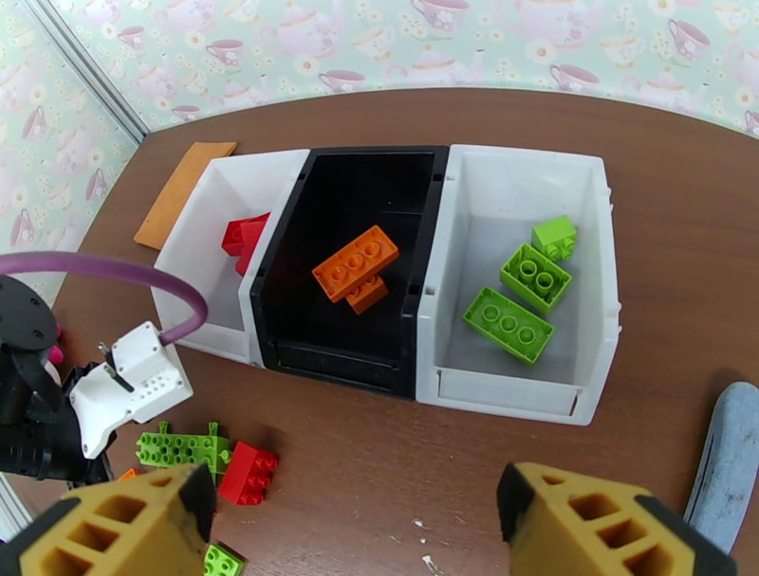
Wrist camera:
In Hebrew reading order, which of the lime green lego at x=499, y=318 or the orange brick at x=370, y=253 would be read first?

the lime green lego

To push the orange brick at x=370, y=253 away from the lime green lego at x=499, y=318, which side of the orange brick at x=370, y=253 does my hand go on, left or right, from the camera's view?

right

